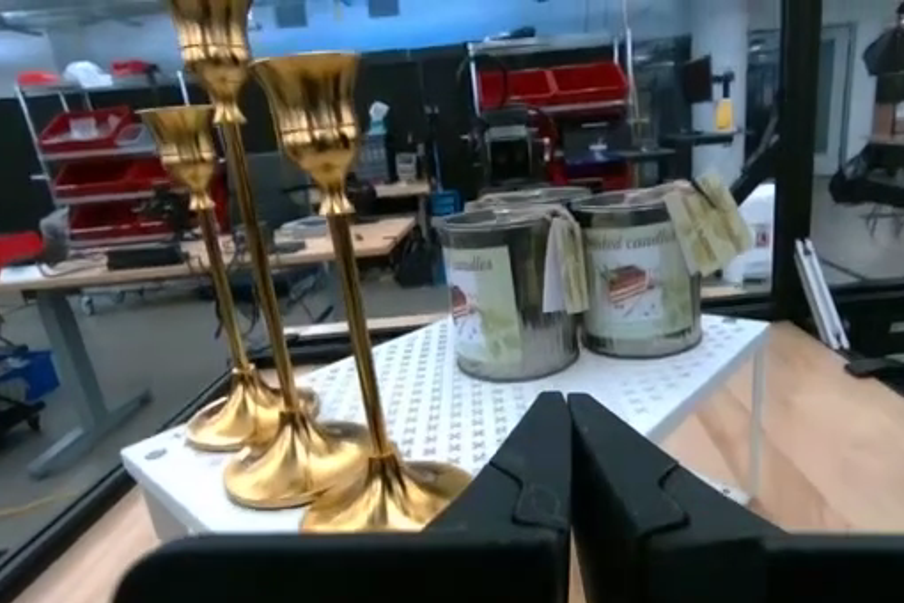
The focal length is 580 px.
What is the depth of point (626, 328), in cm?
33.5
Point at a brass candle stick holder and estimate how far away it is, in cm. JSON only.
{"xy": [397, 493], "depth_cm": 19.8}
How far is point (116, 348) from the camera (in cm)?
373.2
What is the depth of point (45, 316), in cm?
258.9
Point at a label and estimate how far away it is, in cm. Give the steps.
Position in the image: (481, 284)
Edge pixels: (475, 248), (491, 362)
Apparent size = sqrt((491 - 475)^2 + (362 - 248)^2) = 115 px
Actual size: about 6.5 cm
Depth = focal length * actual size / apparent size = 580 * 6.5 / 115 = 32.8 cm
